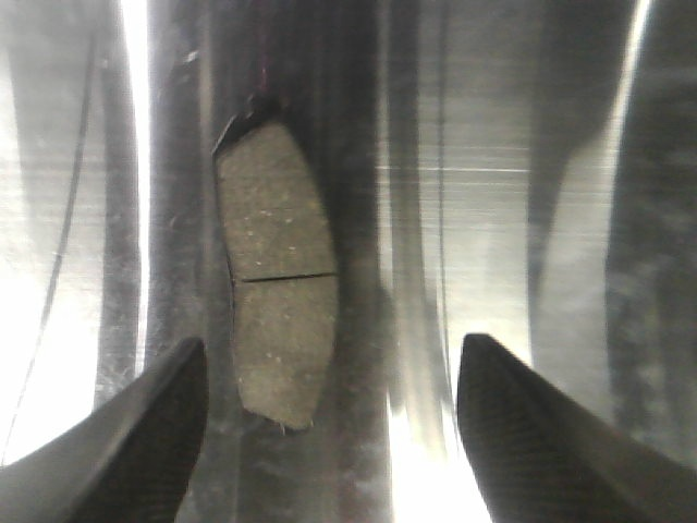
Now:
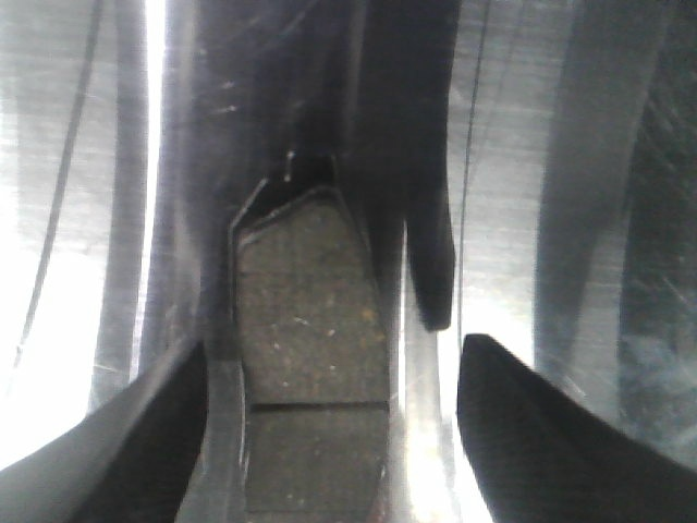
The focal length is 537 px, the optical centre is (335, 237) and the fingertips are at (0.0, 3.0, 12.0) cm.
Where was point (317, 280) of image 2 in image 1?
[274, 181]
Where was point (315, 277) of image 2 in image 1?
[272, 178]
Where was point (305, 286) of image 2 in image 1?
[267, 185]
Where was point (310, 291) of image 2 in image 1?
[271, 190]
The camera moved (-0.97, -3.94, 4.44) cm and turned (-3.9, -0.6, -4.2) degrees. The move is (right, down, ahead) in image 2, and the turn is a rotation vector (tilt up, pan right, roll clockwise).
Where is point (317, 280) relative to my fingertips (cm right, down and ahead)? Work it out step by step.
Same point in image 1: (274, 181)
Lens distortion: small
Corrected for the turn = (274, 181) rotated by (3.9, 0.6, 4.2) degrees = (285, 140)
Disparity in y = 140 - 280 = -140 px
Pixels from centre = 140 - 237 = -97 px
Depth = (focal length · move down - pixels from centre · move ahead) / disparity = (537 · (-3.94) - (-97) · 4.44) / (-140) = (-2115.78 - (-430.68)) / (-140) = -1685.1 / (-140) = 12.0 cm
Right of the camera = (x - centre x) · depth / focal length = (317 - 335) · 12.0 / 537 = -0.4 cm
Down from the camera = (y - centre y) · depth / focal length = (280 - 237) · 12.0 / 537 = 1.0 cm
From the fingertips = (right, down, depth) - fingertips = (-0.4, 1.0, 12.0) - (0.0, 3.0, 12.0) = (-0.4, -2.0, 0.0) cm
Between the fingers? no
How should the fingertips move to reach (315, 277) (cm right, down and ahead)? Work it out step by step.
Same point in image 1: (272, 178)
Lens distortion: small
Corrected for the turn = (272, 178) rotated by (3.9, 0.6, 4.2) degrees = (283, 136)
Disparity in y = 136 - 277 = -141 px
Pixels from centre = 136 - 237 = -101 px
Depth = (focal length · move down - pixels from centre · move ahead) / disparity = (537 · (-3.94) - (-101) · 4.44) / (-141) = (-2115.78 - (-448.44)) / (-141) = -1667.34 / (-141) = 11.8 cm
Right of the camera = (x - centre x) · depth / focal length = (315 - 335) · 11.8 / 537 = -0.4 cm
Down from the camera = (y - centre y) · depth / focal length = (277 - 237) · 11.8 / 537 = 0.9 cm
From the fingertips = (right, down, depth) - fingertips = (-0.4, 0.9, 11.8) - (0.0, 3.0, 12.0) = (-0.4, -2.1, -0.2) cm
Between the fingers? no
